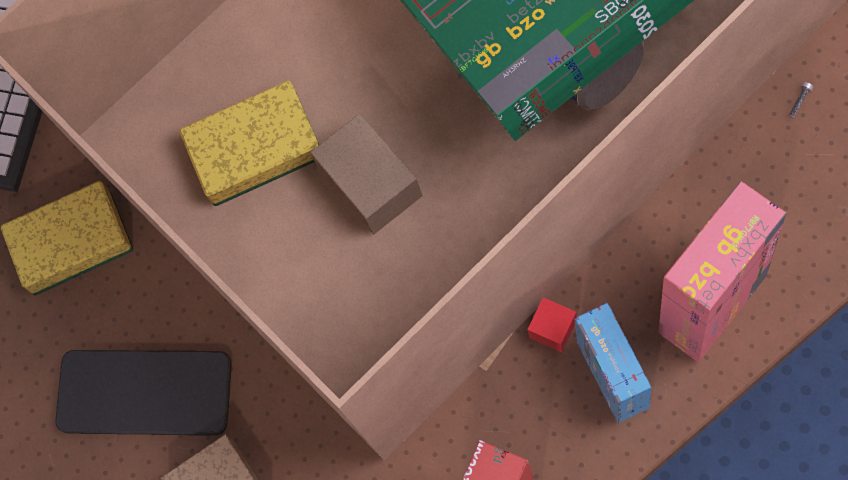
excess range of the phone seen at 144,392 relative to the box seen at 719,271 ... 0.6 feet
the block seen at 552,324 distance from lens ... 4.2 feet
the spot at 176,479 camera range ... 4.2 feet
